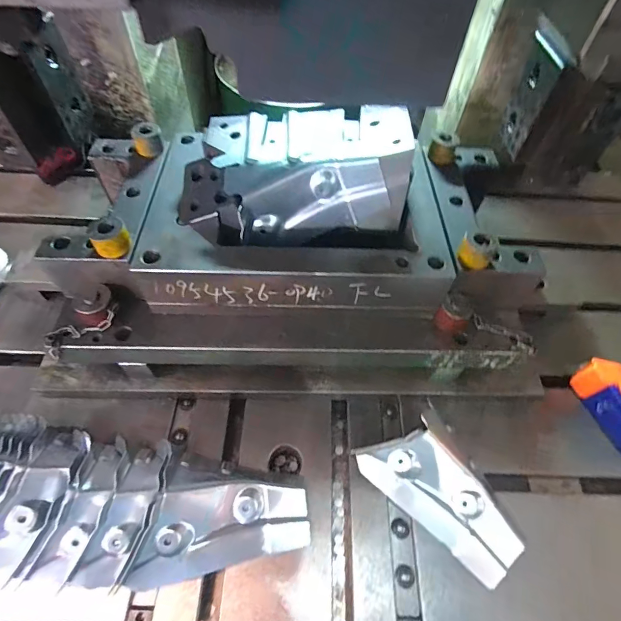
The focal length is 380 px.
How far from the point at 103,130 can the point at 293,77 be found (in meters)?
0.712

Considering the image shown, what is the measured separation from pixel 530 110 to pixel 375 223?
0.659 feet

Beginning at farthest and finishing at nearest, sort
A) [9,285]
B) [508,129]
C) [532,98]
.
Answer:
[9,285] > [508,129] > [532,98]

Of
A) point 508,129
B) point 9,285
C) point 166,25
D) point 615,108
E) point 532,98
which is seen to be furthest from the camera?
point 9,285

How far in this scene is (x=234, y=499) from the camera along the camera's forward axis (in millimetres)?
460

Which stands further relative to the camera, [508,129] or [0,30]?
[508,129]

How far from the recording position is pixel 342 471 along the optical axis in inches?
21.55

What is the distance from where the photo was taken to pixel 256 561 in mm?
448

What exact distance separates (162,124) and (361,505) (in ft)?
2.993

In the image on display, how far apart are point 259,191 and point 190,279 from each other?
5.21 inches

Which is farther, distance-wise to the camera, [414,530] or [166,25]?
[414,530]

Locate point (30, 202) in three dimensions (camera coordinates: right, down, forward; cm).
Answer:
(-65.3, -25.1, 88.8)

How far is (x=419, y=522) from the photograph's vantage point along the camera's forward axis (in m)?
0.482

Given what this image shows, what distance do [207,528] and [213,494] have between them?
3.6 cm

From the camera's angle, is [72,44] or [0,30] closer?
[0,30]

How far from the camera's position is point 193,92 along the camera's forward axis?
1.027 meters

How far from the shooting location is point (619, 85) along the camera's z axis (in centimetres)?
32.2

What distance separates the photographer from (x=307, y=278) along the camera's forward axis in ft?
1.463

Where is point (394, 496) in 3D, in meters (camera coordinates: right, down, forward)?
(0.109, 0.243, 0.498)

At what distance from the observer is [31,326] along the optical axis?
639 mm

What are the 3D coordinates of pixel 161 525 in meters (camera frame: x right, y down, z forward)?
(-0.166, 0.239, 0.424)

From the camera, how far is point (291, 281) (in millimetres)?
447

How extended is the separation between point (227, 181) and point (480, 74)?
23.29 inches
